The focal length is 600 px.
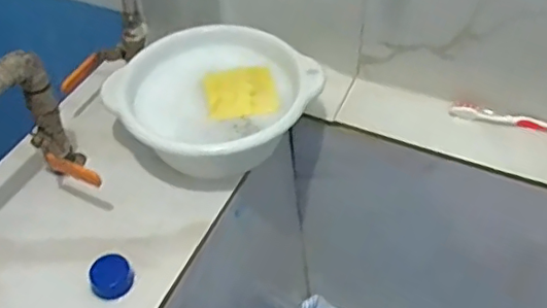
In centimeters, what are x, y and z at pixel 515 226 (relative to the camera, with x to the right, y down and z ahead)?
(34.0, 10.0, 85.6)

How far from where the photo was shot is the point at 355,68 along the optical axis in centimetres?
74.5

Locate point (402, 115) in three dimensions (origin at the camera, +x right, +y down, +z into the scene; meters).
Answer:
(0.153, -0.046, 0.714)

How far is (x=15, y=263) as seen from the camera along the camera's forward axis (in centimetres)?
59.0

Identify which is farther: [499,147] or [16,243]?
[499,147]

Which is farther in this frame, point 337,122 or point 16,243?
point 337,122

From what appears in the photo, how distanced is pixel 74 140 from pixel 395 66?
0.393 m

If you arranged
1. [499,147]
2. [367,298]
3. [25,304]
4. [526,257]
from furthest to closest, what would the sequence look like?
[367,298] > [526,257] > [499,147] > [25,304]

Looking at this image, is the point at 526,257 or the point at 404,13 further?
the point at 526,257

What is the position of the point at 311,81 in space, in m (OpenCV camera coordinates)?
(0.041, -0.078, 0.641)

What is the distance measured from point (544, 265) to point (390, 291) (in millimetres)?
229

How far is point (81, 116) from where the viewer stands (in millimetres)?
737

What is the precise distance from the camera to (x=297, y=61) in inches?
25.88

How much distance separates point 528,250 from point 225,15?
0.536m

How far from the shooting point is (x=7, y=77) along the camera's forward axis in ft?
1.766

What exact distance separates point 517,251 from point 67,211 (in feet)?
2.034

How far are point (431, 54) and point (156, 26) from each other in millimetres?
351

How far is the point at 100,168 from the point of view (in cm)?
72.6

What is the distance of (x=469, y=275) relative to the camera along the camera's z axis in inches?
35.91

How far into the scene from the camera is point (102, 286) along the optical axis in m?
0.552

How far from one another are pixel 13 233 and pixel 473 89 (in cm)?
53.4

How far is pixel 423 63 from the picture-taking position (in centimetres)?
70.1

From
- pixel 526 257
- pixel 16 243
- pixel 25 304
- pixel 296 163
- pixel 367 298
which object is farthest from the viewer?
pixel 367 298
